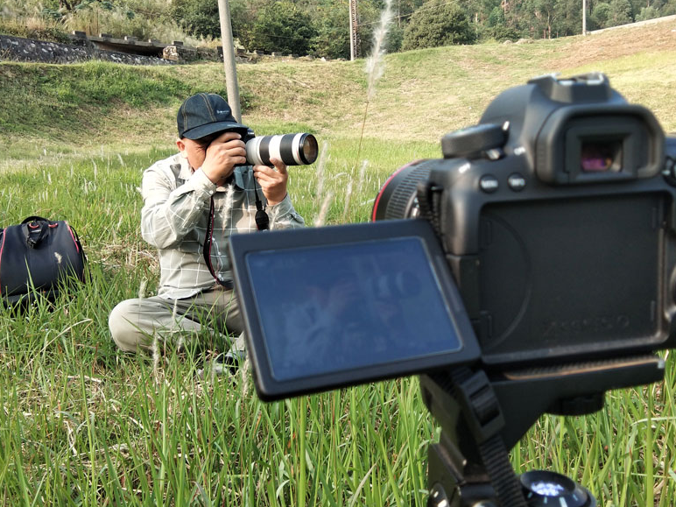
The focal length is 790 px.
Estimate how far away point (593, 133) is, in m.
1.040
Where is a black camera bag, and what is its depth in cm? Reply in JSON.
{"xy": [33, 259], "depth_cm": 310.4}
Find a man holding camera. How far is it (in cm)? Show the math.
Position in the image: (200, 229)
Edge pixels: (172, 340), (227, 103)
Size in pixels = sqrt((227 - 172)^2 + (340 - 103)^2) = 243 px
Actual size ≈ 91.2 cm
Distance from the camera = focal length * actual size / size in pixels = 790 * 91.2 / 243 = 296.5 cm
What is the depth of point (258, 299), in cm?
98.0
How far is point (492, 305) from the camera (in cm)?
106.6
